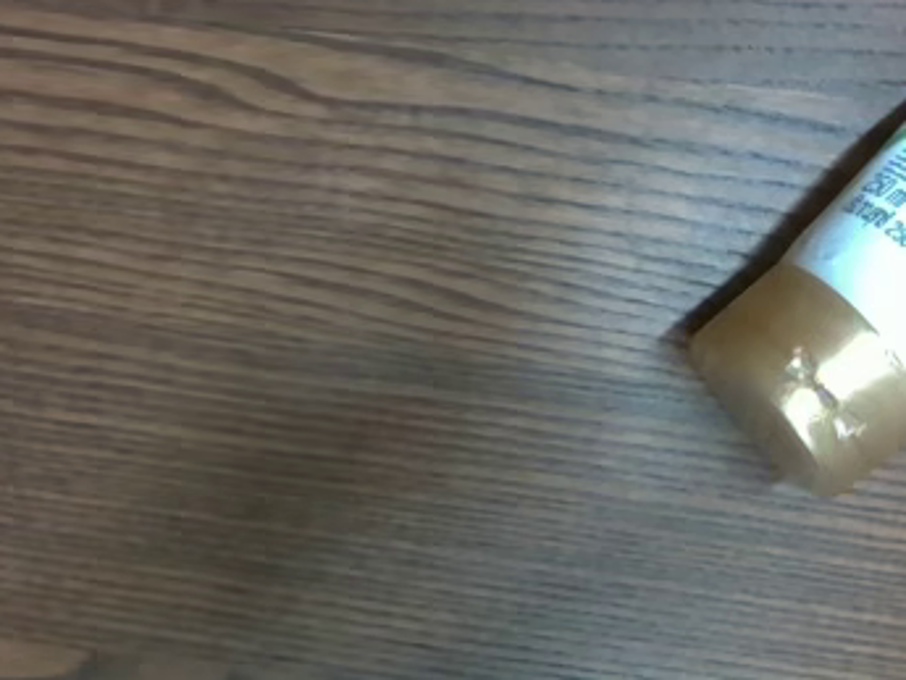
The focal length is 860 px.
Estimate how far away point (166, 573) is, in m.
0.228
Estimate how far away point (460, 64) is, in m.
0.205
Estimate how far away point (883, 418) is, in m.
0.170
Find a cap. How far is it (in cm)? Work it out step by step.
Position in the image: (799, 368)
Edges: (738, 298), (882, 462)
Size in pixels = √((882 - 738)² + (462 - 298)²) = 218 px
True size ≈ 4.5 cm
Depth = focal length × true size / size in pixels = 860 × 4.5 / 218 = 17.8 cm
